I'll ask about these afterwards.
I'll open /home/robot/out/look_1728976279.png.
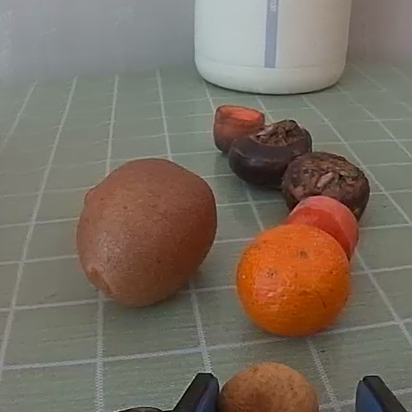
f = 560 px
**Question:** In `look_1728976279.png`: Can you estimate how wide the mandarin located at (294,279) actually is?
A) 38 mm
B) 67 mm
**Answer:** A) 38 mm

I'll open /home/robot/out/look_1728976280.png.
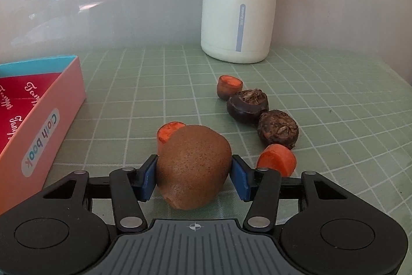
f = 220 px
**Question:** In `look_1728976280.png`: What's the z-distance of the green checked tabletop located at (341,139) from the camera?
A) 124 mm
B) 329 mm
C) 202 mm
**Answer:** C) 202 mm

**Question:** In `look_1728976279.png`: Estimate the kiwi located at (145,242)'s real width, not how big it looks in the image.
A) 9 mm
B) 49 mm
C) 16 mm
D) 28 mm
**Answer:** B) 49 mm

